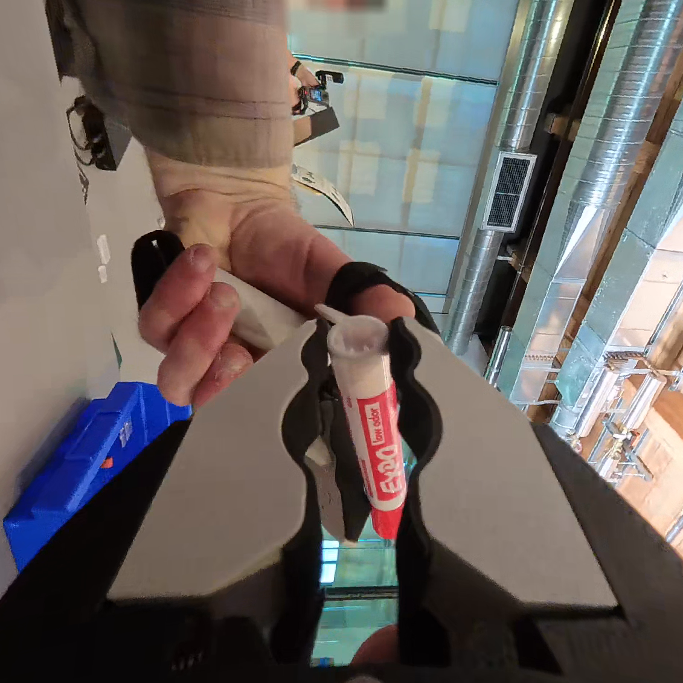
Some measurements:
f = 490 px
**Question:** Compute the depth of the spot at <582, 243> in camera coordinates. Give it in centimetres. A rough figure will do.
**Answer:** 327 centimetres

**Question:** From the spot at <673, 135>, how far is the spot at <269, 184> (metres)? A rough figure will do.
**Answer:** 3.00 metres

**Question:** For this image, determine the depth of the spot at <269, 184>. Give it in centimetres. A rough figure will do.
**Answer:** 25 centimetres

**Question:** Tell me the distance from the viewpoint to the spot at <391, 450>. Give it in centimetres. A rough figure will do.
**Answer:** 16 centimetres

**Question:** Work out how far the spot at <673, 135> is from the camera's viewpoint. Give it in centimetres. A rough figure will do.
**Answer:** 250 centimetres

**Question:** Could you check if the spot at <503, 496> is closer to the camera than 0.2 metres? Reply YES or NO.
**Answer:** YES

